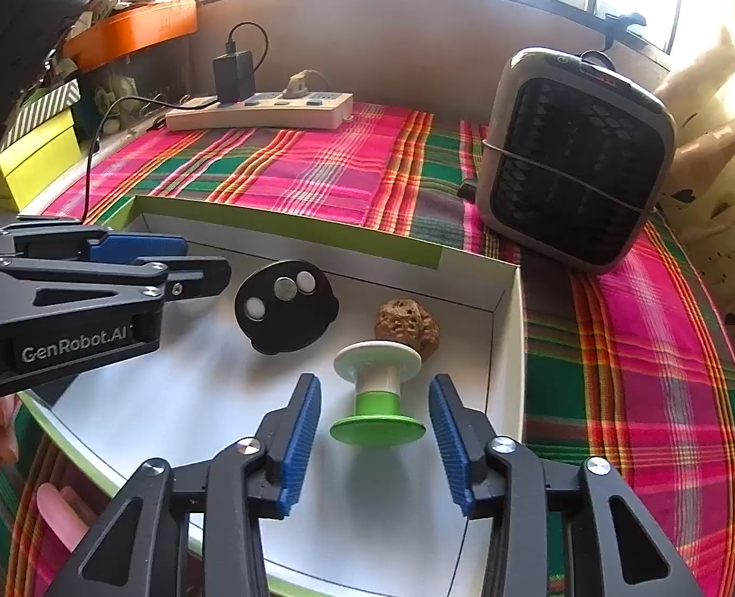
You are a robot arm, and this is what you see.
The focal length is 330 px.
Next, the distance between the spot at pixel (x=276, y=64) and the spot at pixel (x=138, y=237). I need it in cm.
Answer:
About 47.4 centimetres
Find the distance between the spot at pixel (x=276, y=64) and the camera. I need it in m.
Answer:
About 0.437 metres
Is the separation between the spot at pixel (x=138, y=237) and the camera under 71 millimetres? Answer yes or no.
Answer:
No
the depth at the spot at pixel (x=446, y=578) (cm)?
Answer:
About 8.6 centimetres
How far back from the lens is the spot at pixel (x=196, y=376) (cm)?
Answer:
About 13.7 centimetres
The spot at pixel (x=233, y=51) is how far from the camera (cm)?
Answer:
About 30.6 centimetres
